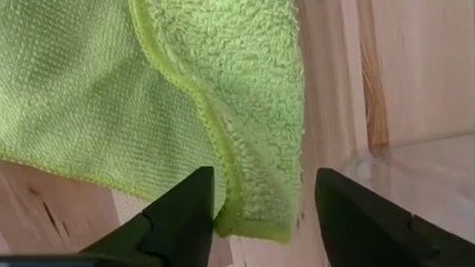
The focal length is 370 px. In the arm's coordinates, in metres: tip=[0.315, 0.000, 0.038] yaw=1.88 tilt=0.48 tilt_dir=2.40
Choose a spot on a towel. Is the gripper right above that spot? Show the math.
Towel: at (89, 59)
Going straight down, the gripper lands at: (207, 152)
Error right in the picture ≈ -0.047 m
Error up in the picture ≈ 0.039 m
Picture right, in the arm's axes = (cos(yaw), sin(yaw)) = (cos(1.88), sin(1.88)) = (-0.304, 0.953)
Picture up, in the arm's axes = (-sin(yaw), cos(yaw)) = (-0.953, -0.304)
Move = error right · picture right + error up · picture up = -0.047 · (-0.304, 0.953) + 0.039 · (-0.953, -0.304) = (-0.023, -0.057) m
Goal = tip + move = (0.315, 0.000) + (-0.023, -0.057) = (0.292, -0.057) m
Length of the move = √((-0.023)² + (-0.057)²) = 0.061 m
Lined up (within 0.02 m)? 0.061 ≥ 0.02, so no
